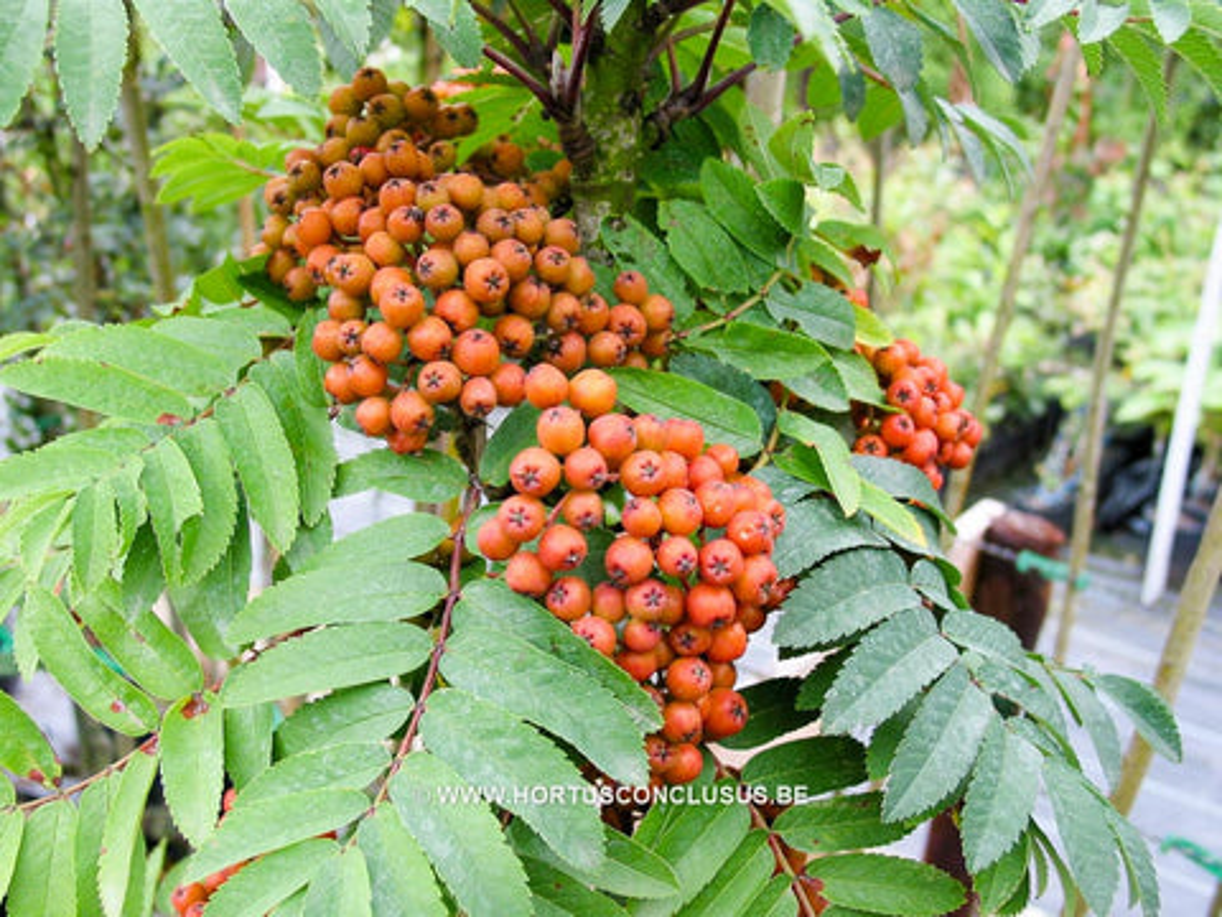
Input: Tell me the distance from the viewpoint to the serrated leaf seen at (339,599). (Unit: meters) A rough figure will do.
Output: 0.40m
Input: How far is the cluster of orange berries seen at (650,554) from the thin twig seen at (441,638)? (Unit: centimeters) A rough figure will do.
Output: 6cm
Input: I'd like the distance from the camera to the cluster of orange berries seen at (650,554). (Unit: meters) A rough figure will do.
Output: 0.40m
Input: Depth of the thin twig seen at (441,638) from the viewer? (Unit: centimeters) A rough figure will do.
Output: 40cm
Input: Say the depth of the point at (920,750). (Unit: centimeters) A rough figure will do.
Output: 41cm
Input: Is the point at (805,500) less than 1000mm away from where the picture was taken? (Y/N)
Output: Y
